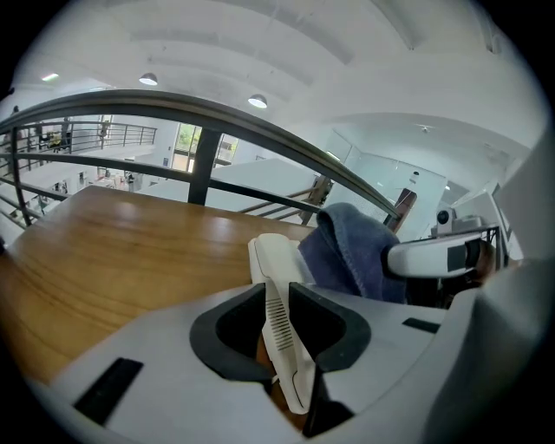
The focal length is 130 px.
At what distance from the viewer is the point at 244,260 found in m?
0.236

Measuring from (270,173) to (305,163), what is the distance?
5.899 feet

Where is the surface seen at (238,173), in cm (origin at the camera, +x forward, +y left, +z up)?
(186.3, 61.8, 74.7)

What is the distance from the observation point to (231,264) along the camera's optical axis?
0.218 m

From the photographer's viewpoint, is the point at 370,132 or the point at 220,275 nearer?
the point at 220,275

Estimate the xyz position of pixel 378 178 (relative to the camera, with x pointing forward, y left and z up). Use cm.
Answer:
(390.2, -351.6, 157.7)

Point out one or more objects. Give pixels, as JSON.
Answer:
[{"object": "dark metal railing", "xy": [199, 131]}, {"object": "white handset", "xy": [280, 333]}]

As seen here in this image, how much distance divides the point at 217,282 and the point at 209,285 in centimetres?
1.3

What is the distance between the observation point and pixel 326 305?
2.79 inches

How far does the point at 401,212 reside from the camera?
3.819 ft

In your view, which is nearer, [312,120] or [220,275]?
[220,275]

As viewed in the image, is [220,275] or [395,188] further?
[395,188]

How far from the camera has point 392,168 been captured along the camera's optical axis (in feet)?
11.371

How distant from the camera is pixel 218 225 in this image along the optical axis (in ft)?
0.951

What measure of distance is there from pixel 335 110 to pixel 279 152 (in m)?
3.938

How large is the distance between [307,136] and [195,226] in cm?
484.8

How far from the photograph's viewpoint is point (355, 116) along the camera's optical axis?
7.541ft

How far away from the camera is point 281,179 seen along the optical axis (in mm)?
2258
